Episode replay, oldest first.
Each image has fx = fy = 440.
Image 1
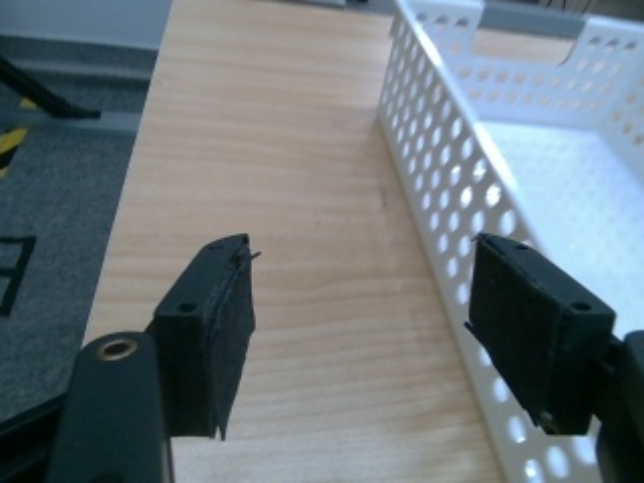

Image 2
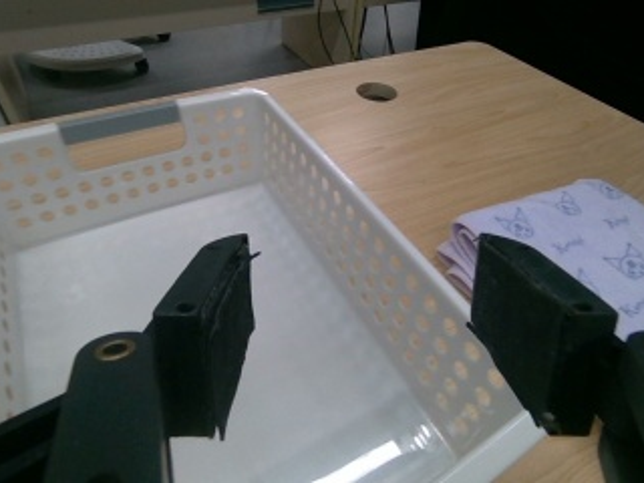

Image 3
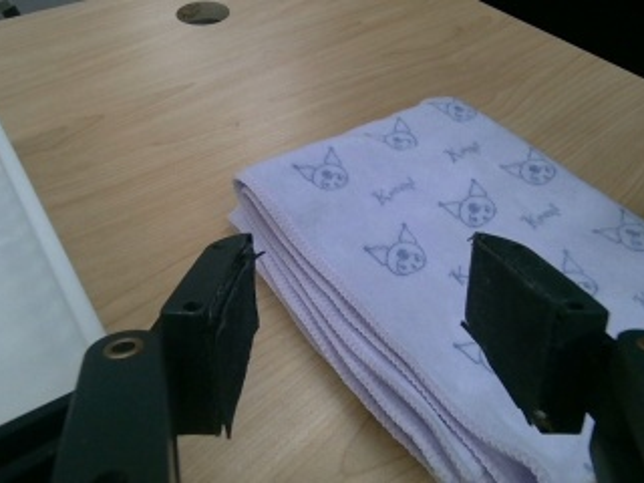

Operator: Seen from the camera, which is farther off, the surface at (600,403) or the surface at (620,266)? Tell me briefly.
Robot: The surface at (620,266) is the more distant one.
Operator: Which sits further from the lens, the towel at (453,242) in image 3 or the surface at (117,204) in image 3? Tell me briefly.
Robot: The surface at (117,204) in image 3 lies farther out.
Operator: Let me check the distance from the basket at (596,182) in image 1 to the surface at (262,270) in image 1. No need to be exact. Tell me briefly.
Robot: That's roughly 0.26 meters.
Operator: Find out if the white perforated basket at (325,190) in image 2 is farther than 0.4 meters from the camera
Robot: No
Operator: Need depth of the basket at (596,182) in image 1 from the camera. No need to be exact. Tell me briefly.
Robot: 0.32 meters, roughly.
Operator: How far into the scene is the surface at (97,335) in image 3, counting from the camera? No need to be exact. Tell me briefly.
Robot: Looks like 0.12 meters.
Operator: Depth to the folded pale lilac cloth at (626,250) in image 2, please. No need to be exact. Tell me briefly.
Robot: 0.31 meters from the camera.
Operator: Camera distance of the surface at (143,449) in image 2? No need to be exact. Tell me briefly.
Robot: The surface at (143,449) in image 2 sits about 0.05 meters away.
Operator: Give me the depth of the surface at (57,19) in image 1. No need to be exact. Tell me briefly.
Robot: It's roughly 1.16 meters from the lens.
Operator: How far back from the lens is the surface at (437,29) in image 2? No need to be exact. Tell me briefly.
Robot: Somewhere near 1.36 meters.
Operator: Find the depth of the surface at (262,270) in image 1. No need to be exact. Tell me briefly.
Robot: The camera is 0.22 meters from the surface at (262,270) in image 1.
